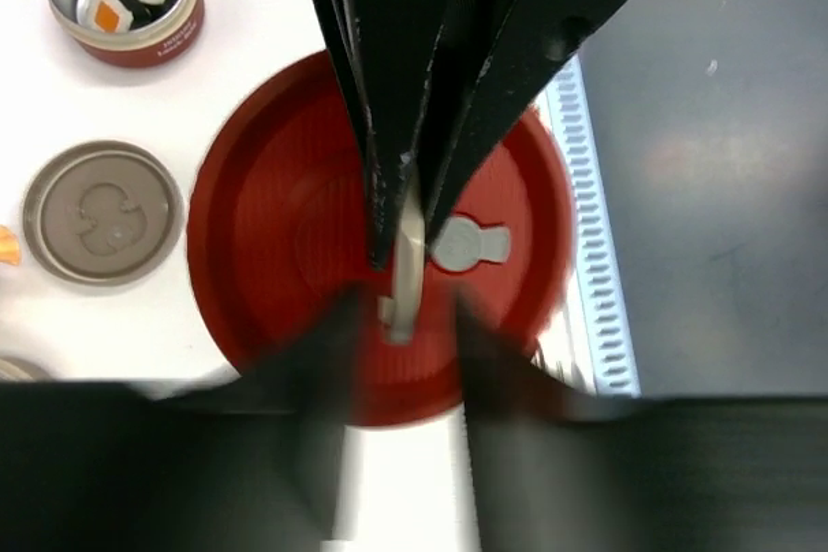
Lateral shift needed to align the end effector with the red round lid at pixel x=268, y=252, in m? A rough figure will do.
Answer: Left 0.04 m
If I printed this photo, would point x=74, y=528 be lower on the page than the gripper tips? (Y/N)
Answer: Y
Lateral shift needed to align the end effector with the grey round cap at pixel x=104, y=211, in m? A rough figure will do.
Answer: Left 0.24 m
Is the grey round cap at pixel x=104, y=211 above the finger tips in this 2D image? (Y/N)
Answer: Y
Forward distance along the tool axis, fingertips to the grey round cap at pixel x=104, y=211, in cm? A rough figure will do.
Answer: 20 cm
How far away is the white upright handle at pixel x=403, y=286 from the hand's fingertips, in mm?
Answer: 8 mm
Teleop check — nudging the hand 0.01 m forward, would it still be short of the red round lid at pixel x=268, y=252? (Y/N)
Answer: Y
